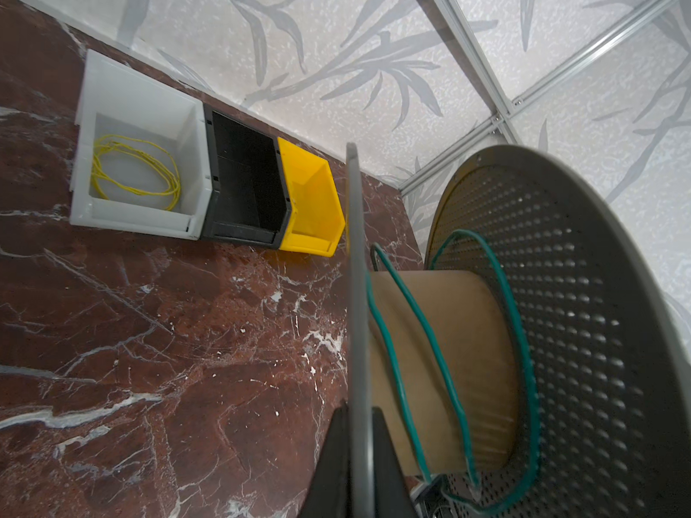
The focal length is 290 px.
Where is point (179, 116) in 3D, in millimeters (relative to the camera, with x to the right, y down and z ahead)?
(-232, -188, 422)

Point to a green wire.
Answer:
(435, 347)

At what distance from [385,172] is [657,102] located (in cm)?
67.5

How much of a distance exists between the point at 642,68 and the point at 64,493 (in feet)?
3.85

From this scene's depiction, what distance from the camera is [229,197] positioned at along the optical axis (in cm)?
48.3

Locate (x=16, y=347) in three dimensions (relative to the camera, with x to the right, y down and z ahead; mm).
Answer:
(-284, 72, 267)

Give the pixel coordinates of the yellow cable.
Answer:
[135,172]

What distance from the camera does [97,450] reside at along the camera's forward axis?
0.899ft

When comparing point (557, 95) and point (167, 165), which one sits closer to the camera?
point (167, 165)

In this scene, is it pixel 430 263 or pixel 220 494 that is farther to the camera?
pixel 220 494

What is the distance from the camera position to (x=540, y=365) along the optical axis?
0.10 metres

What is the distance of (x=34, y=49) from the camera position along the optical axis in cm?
37.6

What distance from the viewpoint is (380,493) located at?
61 mm

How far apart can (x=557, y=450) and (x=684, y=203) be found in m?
0.83

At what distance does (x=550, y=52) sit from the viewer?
0.69 meters

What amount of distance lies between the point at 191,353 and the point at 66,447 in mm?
119

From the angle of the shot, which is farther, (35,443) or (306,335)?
(306,335)

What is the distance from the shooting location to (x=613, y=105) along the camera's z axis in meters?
0.68

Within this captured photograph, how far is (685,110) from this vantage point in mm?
591

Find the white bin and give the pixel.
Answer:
(95, 135)
